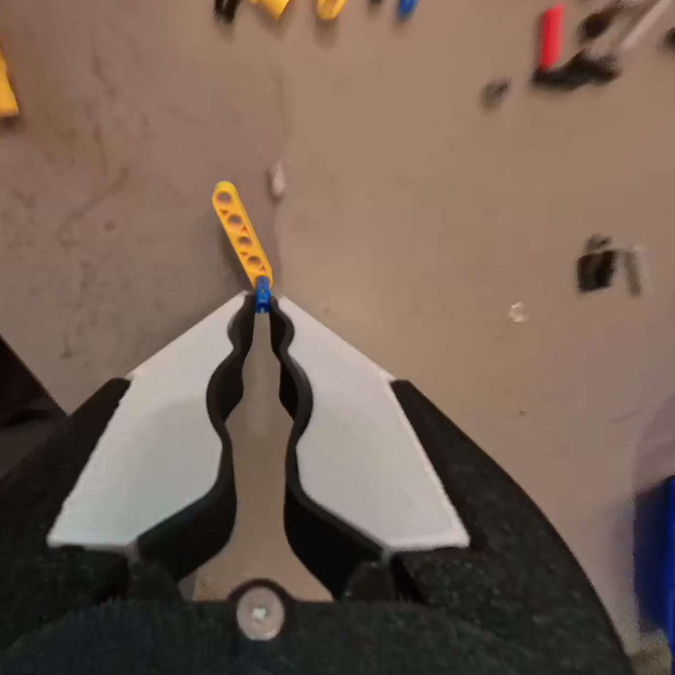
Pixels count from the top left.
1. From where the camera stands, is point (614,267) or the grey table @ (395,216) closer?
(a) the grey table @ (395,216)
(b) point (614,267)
(a) the grey table @ (395,216)
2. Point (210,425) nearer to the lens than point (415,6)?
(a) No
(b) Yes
(b) Yes
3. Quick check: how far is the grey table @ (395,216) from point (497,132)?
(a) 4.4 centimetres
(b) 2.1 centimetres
(a) 4.4 centimetres
